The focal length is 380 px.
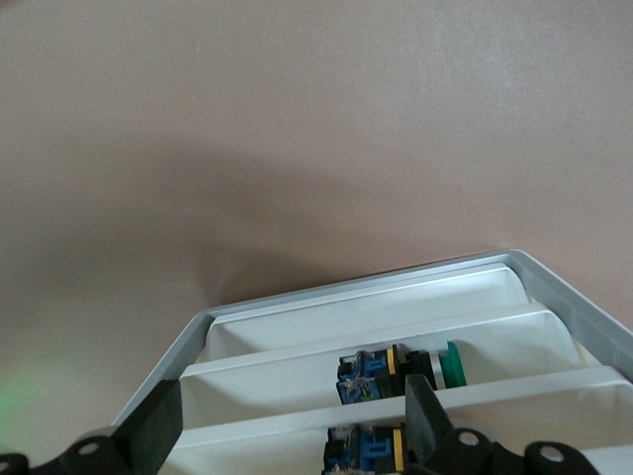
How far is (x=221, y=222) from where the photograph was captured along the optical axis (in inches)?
12.82

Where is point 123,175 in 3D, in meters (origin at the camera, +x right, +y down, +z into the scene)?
(-0.165, -0.056, 0.320)

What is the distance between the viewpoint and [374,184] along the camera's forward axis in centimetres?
30.4

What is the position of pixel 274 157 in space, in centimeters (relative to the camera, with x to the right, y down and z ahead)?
(-3.6, -6.6, 30.3)

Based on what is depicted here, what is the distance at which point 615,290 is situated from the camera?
12.31 inches

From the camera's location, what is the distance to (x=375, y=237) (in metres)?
0.32

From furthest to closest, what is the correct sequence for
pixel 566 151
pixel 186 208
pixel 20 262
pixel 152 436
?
pixel 20 262 > pixel 186 208 > pixel 566 151 > pixel 152 436

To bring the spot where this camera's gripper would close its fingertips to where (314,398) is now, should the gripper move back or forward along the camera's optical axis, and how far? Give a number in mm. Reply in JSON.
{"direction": "forward", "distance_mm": 94}

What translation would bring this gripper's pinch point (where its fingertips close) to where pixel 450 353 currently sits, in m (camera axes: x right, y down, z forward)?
(0.088, 0.004, 0.063)

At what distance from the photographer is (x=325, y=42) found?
0.27 m

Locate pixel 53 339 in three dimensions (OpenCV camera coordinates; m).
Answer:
(-0.268, 0.099, 0.384)

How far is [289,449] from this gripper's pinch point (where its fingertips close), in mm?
50

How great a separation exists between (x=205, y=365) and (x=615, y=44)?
0.36 meters

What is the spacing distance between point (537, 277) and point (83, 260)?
376mm

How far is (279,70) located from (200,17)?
67mm

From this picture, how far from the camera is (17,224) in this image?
1.126ft

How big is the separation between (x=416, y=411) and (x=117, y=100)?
1.006ft

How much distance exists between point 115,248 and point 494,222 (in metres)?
0.33

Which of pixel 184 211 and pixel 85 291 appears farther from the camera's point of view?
pixel 85 291

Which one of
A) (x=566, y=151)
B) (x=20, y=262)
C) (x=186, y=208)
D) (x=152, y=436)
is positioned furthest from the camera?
(x=20, y=262)

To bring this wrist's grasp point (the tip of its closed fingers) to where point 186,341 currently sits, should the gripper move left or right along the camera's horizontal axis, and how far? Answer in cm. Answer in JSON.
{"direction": "left", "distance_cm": 9.3}

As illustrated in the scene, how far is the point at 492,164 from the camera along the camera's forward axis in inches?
11.43

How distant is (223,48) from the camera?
280 mm

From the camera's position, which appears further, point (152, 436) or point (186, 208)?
point (186, 208)

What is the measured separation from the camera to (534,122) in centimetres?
27.8

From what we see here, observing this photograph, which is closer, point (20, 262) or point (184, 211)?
point (184, 211)

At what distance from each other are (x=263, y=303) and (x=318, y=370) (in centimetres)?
9.7
